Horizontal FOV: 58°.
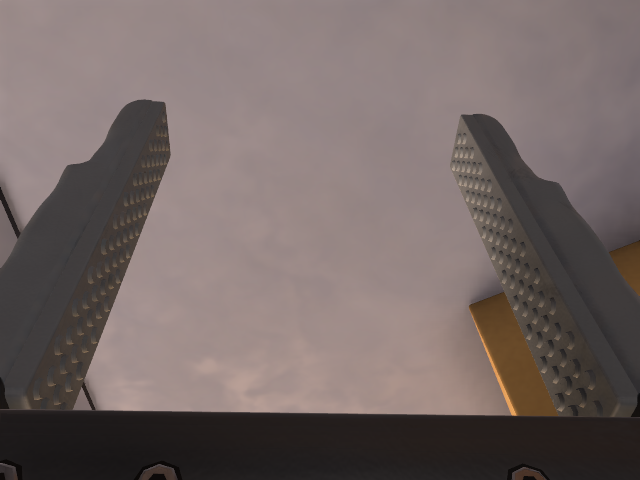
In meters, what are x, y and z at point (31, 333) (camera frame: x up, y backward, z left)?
(-0.014, -0.086, 0.043)

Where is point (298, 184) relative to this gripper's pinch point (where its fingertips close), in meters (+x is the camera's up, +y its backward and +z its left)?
(0.002, -0.165, 0.010)

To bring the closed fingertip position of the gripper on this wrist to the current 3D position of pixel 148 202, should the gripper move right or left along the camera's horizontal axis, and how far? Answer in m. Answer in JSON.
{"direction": "left", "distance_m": 0.040}

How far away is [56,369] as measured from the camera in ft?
0.282

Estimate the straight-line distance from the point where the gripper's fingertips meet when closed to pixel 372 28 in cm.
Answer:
14.2

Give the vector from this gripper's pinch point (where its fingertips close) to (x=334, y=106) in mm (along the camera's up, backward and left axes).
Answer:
(40, -140, -9)

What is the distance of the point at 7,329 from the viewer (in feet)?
0.278

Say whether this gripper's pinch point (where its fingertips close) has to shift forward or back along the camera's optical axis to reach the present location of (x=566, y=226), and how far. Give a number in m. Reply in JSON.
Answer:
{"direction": "back", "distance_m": 0.049}

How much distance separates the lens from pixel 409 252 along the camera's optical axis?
0.366 metres

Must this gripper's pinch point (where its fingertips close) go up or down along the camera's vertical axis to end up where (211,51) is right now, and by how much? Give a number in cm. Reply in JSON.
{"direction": "up", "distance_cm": 6.2}

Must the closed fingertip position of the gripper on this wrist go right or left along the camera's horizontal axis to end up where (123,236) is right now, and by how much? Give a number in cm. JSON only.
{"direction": "left", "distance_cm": 3.9}

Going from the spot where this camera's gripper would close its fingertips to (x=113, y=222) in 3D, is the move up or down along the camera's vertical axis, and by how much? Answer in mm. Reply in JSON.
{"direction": "down", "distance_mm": 26}

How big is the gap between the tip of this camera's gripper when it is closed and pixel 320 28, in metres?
0.138

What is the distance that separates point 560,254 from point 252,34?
8.46 inches

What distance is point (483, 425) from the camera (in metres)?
0.064

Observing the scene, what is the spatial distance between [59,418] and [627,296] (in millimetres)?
89

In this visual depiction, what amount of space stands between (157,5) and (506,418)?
10.25 inches

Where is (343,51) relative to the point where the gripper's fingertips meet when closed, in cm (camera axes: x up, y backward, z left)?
(6.4, -12.4, -1.4)

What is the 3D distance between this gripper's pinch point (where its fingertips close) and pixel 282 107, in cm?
14.5

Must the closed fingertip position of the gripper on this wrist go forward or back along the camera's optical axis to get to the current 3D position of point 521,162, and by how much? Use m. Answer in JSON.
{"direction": "back", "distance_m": 0.026}
